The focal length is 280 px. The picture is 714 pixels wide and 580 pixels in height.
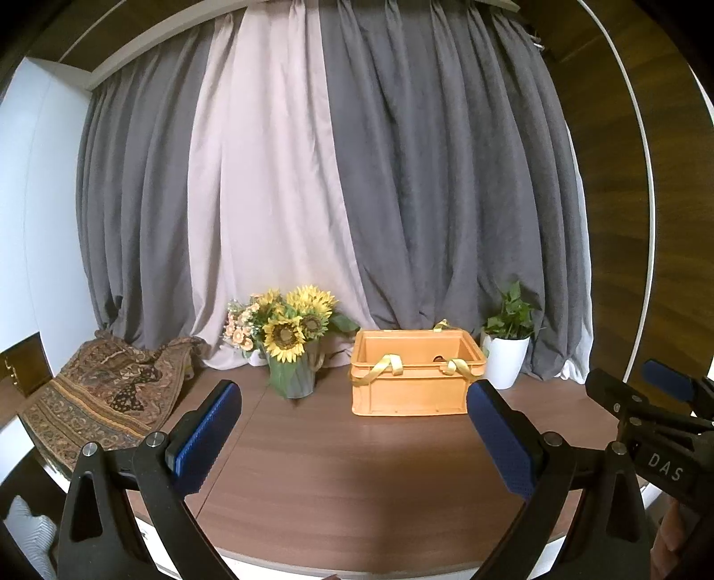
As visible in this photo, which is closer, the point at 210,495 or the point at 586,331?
the point at 210,495

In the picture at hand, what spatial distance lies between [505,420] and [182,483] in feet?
0.331

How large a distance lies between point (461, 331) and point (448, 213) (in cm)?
31.5

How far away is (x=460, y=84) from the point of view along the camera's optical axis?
511mm

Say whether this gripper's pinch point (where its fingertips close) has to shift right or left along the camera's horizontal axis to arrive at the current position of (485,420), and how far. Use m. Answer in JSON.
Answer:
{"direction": "right", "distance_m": 0.049}

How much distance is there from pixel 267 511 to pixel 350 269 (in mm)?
635

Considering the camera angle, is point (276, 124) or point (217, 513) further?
point (276, 124)

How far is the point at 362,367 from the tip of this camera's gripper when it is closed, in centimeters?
42.7

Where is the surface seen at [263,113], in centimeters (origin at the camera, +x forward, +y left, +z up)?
(58.8, 24.4, 51.7)

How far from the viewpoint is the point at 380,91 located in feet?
1.810

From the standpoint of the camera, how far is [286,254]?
2.349 ft

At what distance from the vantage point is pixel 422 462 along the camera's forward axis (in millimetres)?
437

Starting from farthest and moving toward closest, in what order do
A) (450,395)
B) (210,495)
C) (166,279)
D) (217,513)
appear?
(166,279)
(450,395)
(210,495)
(217,513)

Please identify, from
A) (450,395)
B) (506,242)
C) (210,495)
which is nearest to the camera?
(210,495)

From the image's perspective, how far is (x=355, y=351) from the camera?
0.604 metres

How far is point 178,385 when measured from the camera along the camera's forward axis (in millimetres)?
612

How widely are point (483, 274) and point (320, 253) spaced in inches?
18.96

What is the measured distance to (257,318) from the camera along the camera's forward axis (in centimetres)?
55.6

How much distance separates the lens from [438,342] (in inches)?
27.28

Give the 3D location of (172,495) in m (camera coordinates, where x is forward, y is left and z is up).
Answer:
(0.042, 0.043, -0.046)

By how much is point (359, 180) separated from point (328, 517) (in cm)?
74.2

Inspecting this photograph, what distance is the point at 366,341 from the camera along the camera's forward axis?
713 mm

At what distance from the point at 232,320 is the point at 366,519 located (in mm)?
478

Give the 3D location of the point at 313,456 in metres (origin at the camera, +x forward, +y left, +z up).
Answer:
(0.465, 0.076, -0.295)

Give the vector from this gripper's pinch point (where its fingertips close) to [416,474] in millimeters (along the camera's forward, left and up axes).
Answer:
(282, -112, -270)

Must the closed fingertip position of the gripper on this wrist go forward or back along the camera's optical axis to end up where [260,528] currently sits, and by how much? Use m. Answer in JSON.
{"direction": "forward", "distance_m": 0.164}

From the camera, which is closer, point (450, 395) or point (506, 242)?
point (450, 395)
